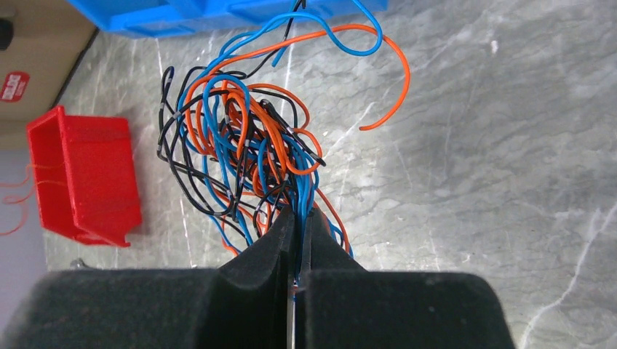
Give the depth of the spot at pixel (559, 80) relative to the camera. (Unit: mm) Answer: 175 mm
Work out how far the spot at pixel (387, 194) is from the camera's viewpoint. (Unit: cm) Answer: 23.6 cm
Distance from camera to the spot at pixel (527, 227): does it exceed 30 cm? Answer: No
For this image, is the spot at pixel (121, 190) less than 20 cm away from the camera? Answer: No
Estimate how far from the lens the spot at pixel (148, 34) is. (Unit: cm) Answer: 33.1 cm
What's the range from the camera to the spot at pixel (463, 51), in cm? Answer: 19.9 cm
